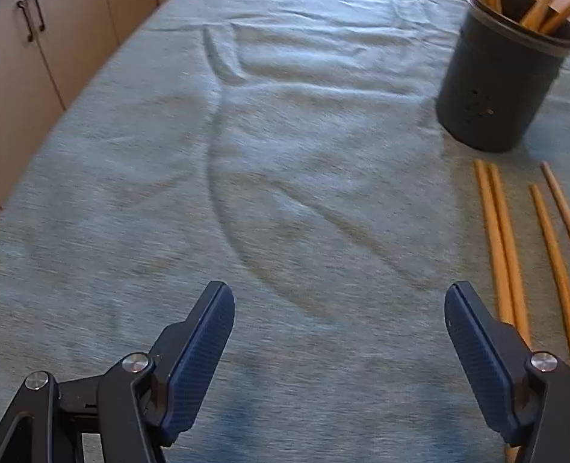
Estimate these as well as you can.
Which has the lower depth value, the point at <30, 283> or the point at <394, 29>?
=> the point at <30, 283>
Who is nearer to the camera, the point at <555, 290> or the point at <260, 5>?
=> the point at <555, 290>
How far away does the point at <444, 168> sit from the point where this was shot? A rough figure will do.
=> 221 mm
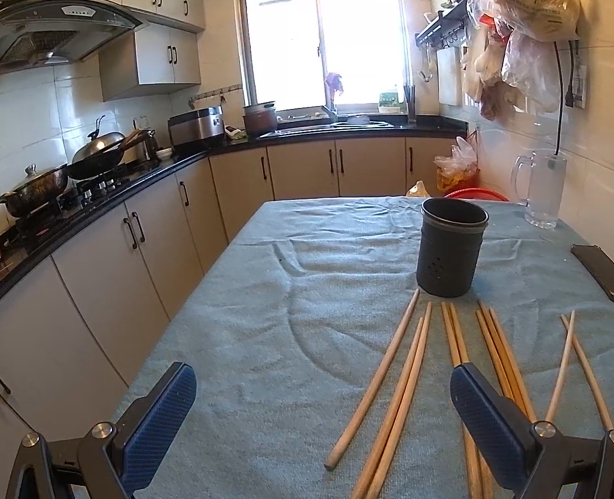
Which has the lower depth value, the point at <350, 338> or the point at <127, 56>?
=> the point at <350, 338>
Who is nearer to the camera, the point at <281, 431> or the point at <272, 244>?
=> the point at <281, 431>
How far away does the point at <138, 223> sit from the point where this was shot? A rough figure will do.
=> 1043 mm
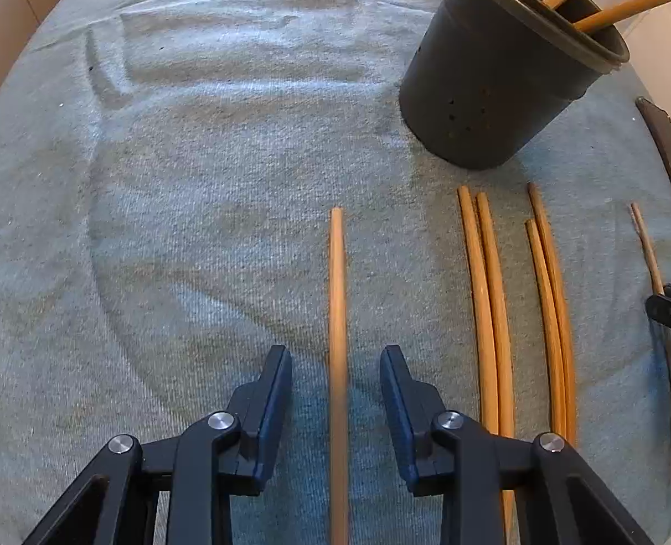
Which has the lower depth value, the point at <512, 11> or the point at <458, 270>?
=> the point at <512, 11>
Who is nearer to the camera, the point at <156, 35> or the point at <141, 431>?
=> the point at <141, 431>
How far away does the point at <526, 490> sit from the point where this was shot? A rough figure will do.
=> 62 mm
